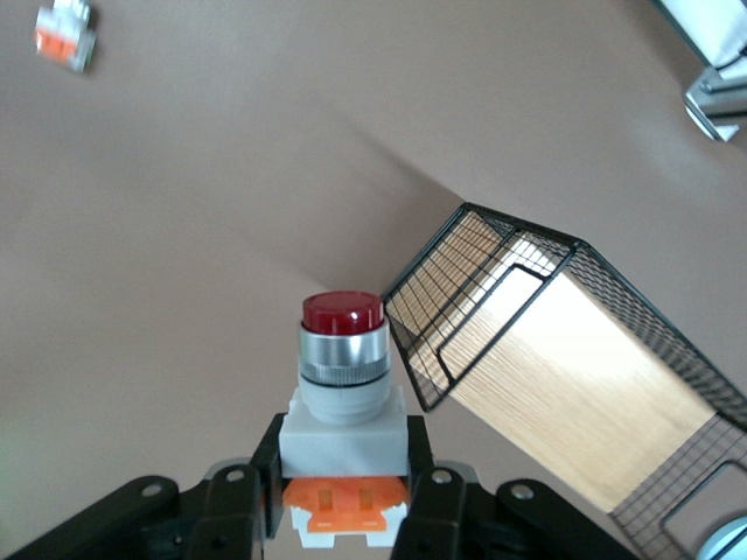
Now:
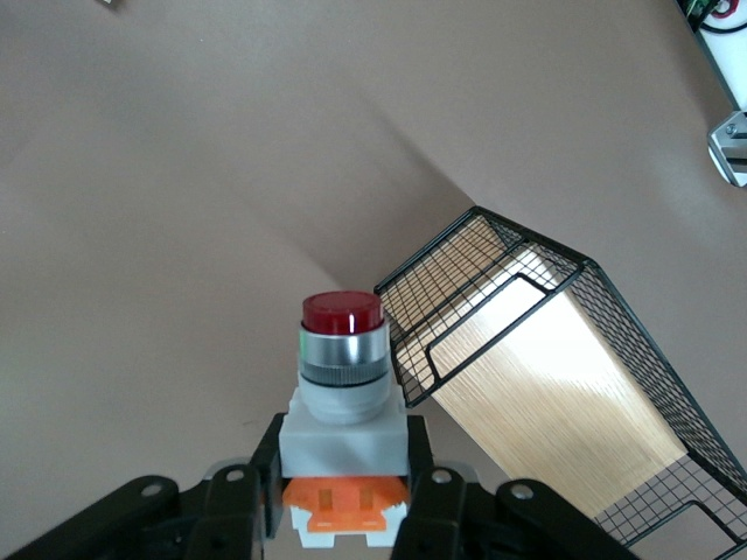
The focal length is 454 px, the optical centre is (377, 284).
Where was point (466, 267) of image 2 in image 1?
[464, 265]
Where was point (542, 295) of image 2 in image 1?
[539, 282]
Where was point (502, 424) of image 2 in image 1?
[525, 413]
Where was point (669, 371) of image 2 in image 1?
[679, 336]
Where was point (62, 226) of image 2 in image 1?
[69, 287]
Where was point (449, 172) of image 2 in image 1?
[434, 173]
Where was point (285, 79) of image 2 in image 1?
[260, 111]
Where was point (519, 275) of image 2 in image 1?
[516, 266]
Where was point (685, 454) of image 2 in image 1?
[713, 415]
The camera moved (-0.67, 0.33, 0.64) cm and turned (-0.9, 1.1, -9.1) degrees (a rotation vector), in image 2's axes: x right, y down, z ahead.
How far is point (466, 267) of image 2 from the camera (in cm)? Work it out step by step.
In image 1: (464, 265)
Lens distortion: small
Corrected for the turn = (464, 265) rotated by (0.9, -1.1, 9.1) degrees = (458, 271)
Parallax in x = 458 - 466 = -8 px, too small to triangulate
Depth ~ 42.0 cm
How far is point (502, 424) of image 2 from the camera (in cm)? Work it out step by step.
In image 1: (525, 413)
Lens distortion: small
Corrected for the turn = (525, 413) rotated by (0.9, -1.1, 9.1) degrees = (493, 425)
Parallax in x = 493 - 502 = -9 px, too small to triangulate
Depth ~ 42.1 cm
